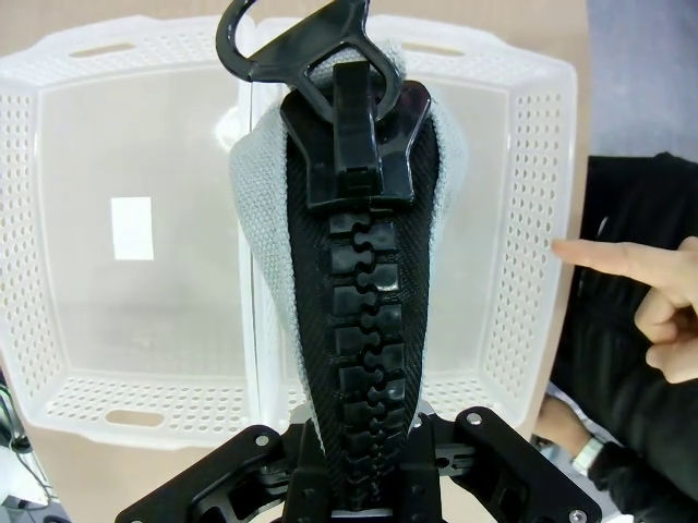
I'm trying to tell which is farther from the camera, pixel (117, 325) or pixel (340, 379). Reply in plain English.

Pixel (117, 325).

How far into the scene is pixel (548, 497), counting from the camera (millimeters)? Reply in plain English.

73 millimetres.

Pixel (508, 155) from pixel (480, 260), distance (millimeters)? Reply in plain English.

My estimate is 93 millimetres.

What's the camera depth reading for pixel (480, 260) (millimeters)? Reply in plain English.

Somewhere near 326 millimetres.

Of the two, pixel (139, 495) and pixel (395, 136), which one is farther back? Reply in plain English.

Pixel (139, 495), I'd say.

Judging from the image, how far is pixel (395, 136) from pixel (117, 325) (millimeters)? Reply in plain English.

That's roughly 314 millimetres.

